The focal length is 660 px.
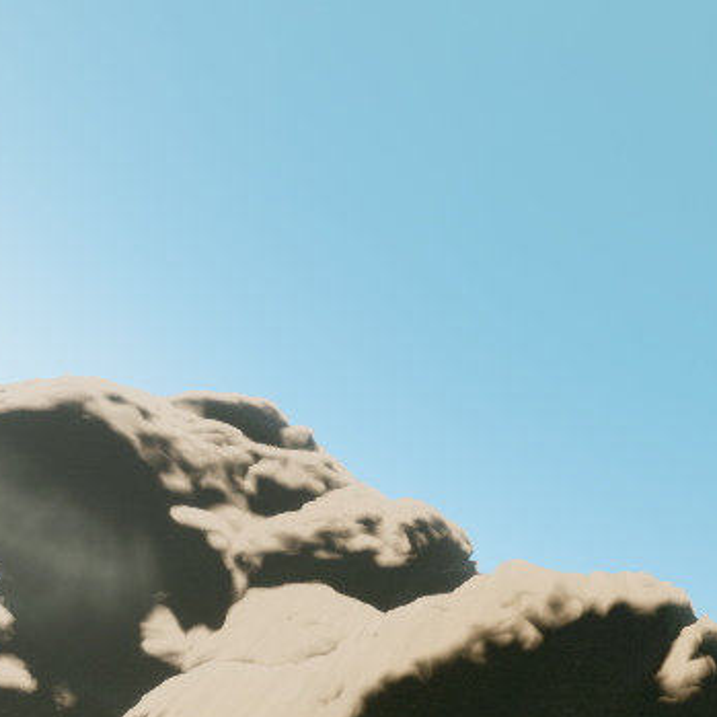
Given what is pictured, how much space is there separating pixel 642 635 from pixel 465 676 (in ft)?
26.0

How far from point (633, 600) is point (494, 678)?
7.13 metres

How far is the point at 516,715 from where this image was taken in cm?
2449

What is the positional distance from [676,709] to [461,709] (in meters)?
8.33

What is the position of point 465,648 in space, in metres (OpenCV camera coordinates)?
(4.55, 12.39, 25.72)

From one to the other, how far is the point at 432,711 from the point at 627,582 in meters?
11.1

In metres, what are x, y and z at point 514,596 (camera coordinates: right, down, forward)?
(6.86, 10.64, 26.81)

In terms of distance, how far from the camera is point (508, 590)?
27.1m

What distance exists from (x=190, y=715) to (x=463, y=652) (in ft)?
79.3

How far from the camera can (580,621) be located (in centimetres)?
2554

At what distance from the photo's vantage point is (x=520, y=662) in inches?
985

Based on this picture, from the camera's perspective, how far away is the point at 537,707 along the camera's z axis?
24.9 meters

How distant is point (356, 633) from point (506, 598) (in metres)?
28.8

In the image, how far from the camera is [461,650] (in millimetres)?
25647

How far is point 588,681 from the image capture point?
25413 millimetres

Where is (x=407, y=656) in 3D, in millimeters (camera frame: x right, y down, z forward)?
(2081, 12350, 25072)

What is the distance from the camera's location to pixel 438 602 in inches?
1136

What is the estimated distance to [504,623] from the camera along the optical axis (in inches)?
1021
